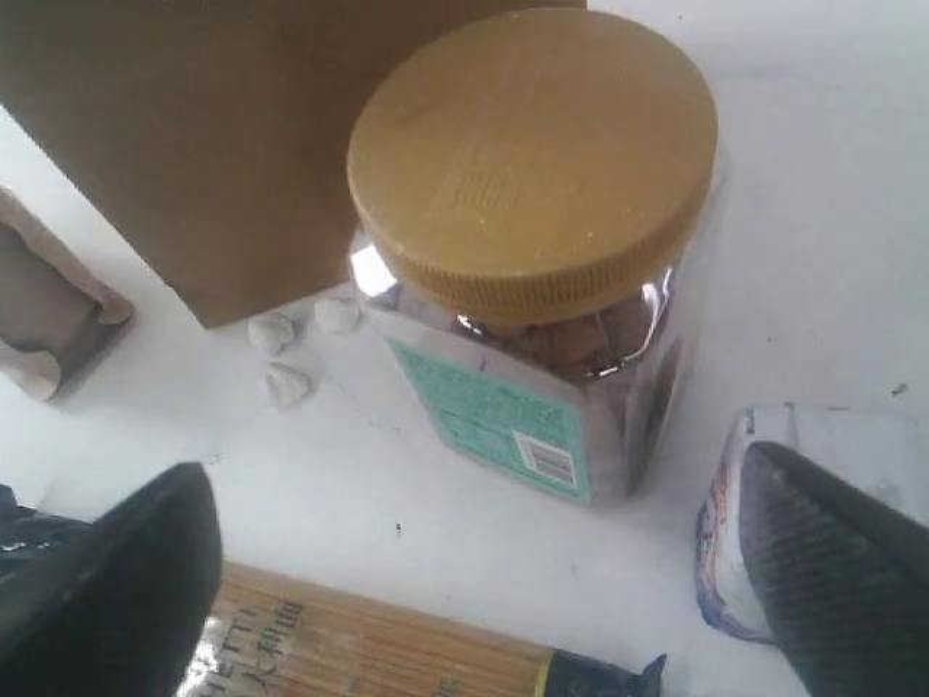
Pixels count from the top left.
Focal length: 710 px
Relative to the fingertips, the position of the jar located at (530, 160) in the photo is higher.
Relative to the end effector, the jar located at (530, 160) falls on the right.
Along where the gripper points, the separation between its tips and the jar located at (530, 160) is 8 centimetres.
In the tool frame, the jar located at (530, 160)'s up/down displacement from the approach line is 5 centimetres up.
